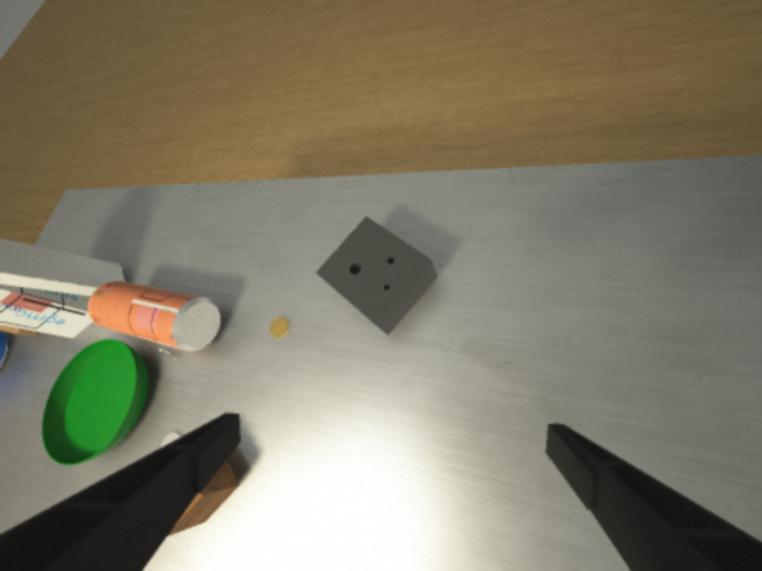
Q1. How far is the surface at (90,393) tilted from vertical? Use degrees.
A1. 90°

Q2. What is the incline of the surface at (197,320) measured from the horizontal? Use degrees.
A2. 90°

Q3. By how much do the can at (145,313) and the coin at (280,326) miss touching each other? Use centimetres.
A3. 5.8 centimeters

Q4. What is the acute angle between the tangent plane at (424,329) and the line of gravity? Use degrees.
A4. 90°

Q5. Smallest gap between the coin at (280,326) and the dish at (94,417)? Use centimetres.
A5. 14.3 centimeters

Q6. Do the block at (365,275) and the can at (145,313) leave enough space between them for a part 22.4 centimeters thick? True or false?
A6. false

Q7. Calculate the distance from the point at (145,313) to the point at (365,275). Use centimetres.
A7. 21.6 centimeters

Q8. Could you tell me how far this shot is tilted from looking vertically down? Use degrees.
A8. 27°

